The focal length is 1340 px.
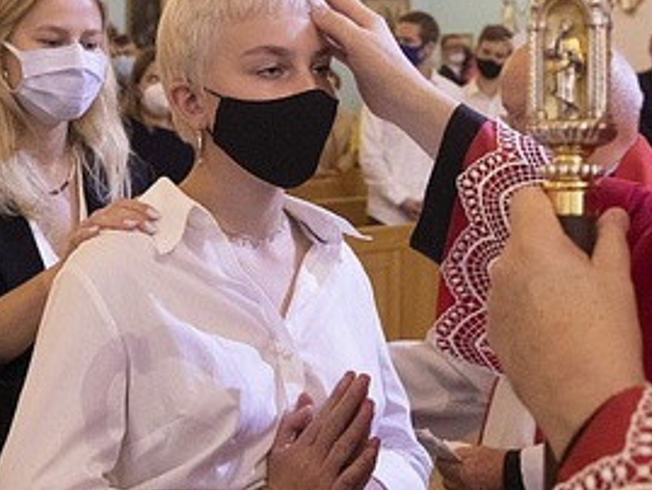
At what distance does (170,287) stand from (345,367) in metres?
0.29

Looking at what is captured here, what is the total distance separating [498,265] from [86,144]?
1.67 metres

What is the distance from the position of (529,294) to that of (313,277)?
82cm

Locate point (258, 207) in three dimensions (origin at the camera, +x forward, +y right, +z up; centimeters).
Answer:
(185, -9, 5)

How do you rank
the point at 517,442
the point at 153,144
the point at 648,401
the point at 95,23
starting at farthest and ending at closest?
the point at 153,144 > the point at 95,23 > the point at 517,442 > the point at 648,401

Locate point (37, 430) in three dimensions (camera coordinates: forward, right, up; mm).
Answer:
(1638, -351, -224)

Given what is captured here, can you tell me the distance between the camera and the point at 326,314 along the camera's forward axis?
1862 mm

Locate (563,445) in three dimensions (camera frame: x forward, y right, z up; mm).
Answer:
(1059, 181, -152)

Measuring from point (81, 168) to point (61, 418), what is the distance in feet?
3.53

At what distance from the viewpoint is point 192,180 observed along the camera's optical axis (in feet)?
6.13

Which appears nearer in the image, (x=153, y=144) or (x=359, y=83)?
(x=359, y=83)

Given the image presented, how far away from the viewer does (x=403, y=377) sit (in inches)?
103

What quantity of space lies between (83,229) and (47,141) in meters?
0.80

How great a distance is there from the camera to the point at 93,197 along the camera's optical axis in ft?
8.59

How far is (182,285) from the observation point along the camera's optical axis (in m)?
1.72

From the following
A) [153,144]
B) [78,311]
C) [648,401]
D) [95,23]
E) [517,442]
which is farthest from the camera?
[153,144]

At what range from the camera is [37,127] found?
254cm

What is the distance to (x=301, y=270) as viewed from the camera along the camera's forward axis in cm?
189

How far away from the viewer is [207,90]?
1794 mm

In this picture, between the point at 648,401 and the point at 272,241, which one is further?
the point at 272,241

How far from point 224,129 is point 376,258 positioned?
179 inches

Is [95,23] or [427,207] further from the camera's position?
[95,23]

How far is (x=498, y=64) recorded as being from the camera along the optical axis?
299 inches
